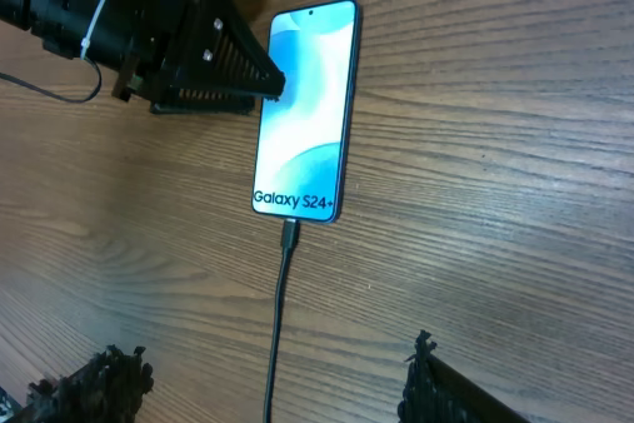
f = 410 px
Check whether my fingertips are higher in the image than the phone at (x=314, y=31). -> No.
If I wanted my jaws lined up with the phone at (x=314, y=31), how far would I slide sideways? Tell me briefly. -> For the phone: 0.026 m to the right.
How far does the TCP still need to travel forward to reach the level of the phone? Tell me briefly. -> 0.256 m or so.
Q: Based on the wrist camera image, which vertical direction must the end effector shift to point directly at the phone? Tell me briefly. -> Nudge it up.
